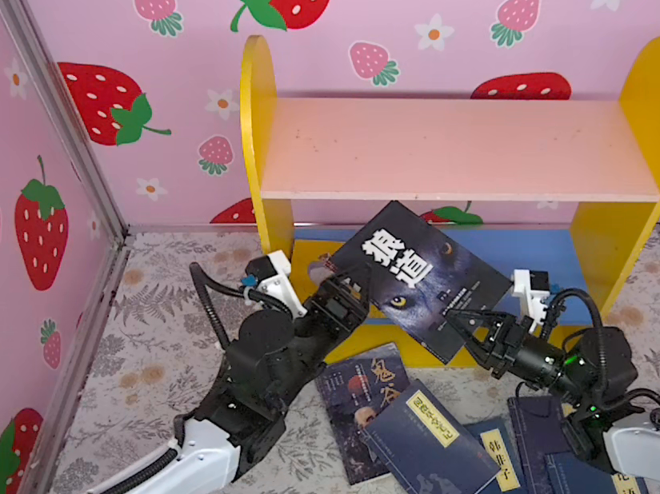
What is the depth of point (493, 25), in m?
0.952
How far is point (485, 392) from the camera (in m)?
0.995
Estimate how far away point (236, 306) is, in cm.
111.9
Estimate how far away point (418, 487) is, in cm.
87.1
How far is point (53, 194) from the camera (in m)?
1.059
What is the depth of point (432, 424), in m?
0.911
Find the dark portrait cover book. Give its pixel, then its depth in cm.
(354, 391), 97.8 cm
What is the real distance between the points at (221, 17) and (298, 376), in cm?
62.2
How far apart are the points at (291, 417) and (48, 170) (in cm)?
60.3
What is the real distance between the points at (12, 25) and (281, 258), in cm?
60.3
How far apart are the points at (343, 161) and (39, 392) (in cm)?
68.4
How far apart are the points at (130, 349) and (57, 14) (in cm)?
56.7
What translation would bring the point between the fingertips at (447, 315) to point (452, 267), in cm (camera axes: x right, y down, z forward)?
1.0, -6.5, 2.7
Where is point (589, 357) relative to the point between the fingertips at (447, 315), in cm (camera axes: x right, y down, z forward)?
13.9, 4.0, -12.9
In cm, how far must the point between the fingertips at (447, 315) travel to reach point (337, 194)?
21.7
